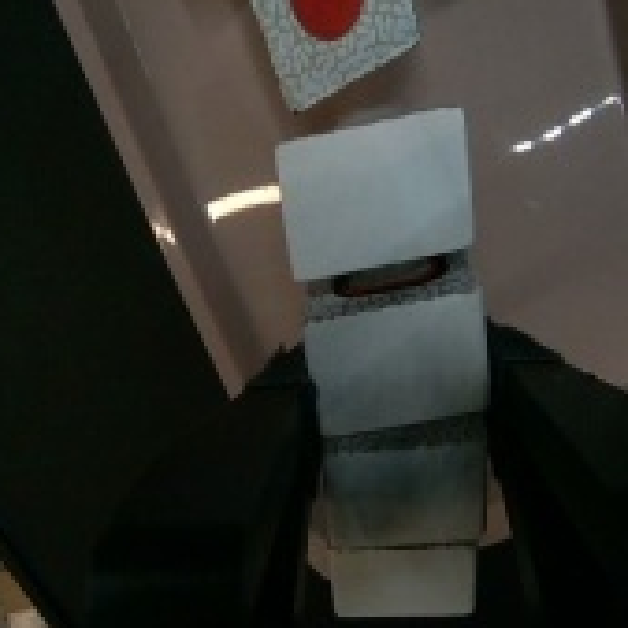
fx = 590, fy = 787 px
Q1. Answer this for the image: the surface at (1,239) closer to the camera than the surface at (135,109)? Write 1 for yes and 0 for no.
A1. 0

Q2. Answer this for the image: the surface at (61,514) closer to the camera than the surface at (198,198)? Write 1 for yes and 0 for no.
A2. 0

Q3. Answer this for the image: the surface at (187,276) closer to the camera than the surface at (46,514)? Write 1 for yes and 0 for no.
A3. 1

